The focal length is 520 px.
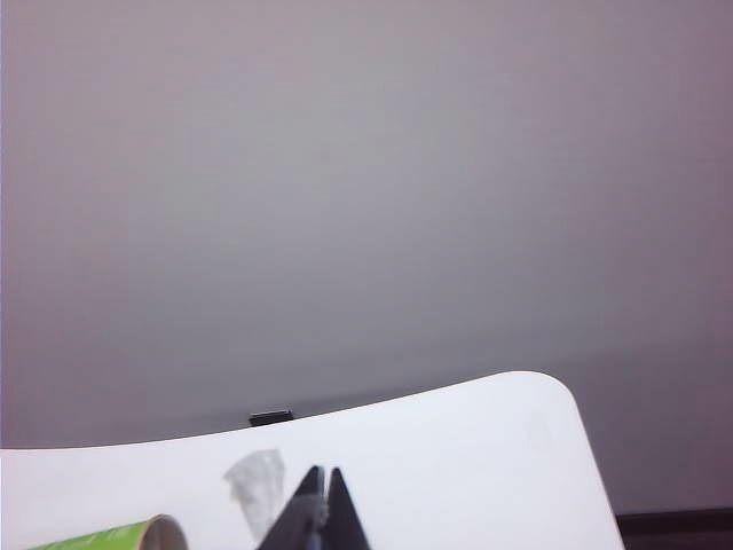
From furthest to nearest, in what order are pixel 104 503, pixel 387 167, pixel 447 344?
pixel 447 344, pixel 387 167, pixel 104 503

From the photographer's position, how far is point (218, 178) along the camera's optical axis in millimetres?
789

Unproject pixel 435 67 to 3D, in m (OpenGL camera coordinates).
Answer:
(0.080, 0.265, -0.671)

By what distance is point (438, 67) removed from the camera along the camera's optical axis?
2.200 feet

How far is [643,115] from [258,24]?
1.659 feet

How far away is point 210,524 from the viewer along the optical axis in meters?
0.445

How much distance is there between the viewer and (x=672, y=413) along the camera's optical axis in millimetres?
887

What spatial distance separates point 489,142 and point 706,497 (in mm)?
801

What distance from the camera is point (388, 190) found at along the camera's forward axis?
760 mm

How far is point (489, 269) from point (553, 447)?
420mm

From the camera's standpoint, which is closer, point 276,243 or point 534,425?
point 534,425

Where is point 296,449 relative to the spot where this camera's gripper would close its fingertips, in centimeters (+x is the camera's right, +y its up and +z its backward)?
(-6.4, -12.9, -39.7)

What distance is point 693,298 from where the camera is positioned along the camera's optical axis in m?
0.777

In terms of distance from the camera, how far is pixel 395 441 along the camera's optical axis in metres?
0.465

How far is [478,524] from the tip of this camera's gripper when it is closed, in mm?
322

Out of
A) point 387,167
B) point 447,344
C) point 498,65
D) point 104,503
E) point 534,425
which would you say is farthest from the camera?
point 447,344

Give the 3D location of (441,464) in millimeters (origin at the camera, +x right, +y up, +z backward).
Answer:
(56, -157, -428)

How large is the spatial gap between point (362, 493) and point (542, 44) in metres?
0.550

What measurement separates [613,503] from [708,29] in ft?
2.734

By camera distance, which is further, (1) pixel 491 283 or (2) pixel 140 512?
(1) pixel 491 283

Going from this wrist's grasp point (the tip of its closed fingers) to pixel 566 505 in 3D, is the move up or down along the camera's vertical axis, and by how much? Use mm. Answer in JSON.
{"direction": "down", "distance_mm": 124}

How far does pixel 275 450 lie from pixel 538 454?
0.242 m

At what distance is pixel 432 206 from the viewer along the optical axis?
2.502ft

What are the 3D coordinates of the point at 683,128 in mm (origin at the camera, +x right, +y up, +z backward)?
(393, 183, -664)

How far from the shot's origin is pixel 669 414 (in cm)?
88.9

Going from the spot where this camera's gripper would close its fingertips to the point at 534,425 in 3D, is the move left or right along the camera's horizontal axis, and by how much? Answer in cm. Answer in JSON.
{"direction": "right", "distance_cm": 14.2}
